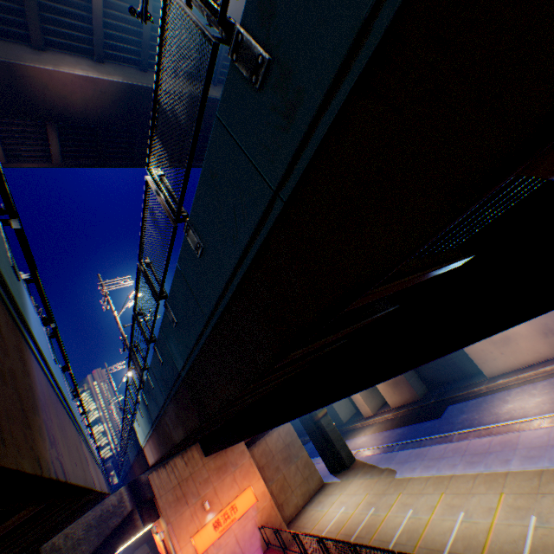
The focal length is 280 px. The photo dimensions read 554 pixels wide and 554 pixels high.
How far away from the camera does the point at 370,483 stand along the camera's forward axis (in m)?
19.6

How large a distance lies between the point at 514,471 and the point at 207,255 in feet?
57.6

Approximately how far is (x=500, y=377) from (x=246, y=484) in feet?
71.5

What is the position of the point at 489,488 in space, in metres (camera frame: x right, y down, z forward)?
(9.83, 9.79, 12.81)

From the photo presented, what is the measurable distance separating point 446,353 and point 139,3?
16.8 m

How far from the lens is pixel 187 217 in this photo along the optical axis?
4.46 m

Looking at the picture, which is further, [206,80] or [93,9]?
[93,9]

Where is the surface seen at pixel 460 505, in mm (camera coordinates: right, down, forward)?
(8582, 10692, 12984)

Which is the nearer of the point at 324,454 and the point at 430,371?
the point at 324,454

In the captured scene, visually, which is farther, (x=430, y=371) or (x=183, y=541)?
(x=430, y=371)

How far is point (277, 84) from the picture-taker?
7.79ft

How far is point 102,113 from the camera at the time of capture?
495 inches

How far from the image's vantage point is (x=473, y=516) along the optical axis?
11969 millimetres

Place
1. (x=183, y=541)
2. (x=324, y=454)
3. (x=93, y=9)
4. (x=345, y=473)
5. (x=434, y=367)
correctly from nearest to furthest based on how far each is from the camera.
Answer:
(x=93, y=9), (x=183, y=541), (x=345, y=473), (x=324, y=454), (x=434, y=367)

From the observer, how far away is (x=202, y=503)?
59.3 ft

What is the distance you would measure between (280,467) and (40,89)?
28727mm

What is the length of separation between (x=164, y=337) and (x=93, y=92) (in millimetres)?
11606

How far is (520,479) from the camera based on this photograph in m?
12.2

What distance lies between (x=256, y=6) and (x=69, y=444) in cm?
453

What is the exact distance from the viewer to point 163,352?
7.49 meters

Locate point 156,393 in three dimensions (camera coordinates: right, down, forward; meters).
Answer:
(-4.17, 4.02, 9.56)

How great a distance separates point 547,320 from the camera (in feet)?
67.2

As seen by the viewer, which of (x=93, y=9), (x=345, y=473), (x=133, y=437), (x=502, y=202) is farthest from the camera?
(x=345, y=473)
